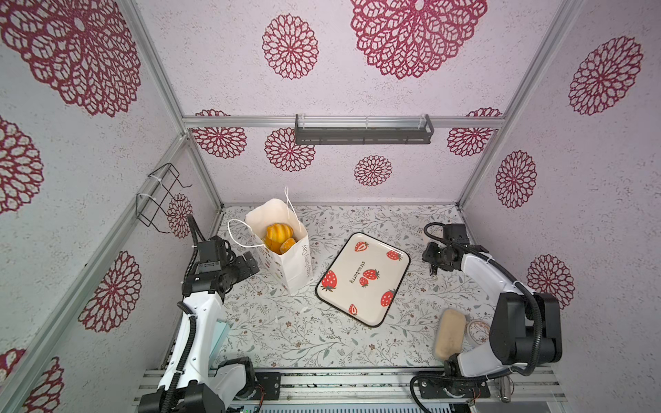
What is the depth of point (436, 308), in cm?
91.8
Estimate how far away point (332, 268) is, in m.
1.008
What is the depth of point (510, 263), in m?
0.963
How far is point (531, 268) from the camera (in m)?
0.864
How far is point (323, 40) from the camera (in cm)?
76.8
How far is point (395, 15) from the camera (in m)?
0.722
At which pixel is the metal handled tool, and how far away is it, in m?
(506, 391), 0.733 m
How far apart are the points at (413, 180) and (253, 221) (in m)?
0.750
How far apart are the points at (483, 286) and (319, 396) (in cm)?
55.0
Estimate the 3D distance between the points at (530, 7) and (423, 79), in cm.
30.8
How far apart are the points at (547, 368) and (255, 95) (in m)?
1.301
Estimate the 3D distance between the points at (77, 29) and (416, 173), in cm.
113.4
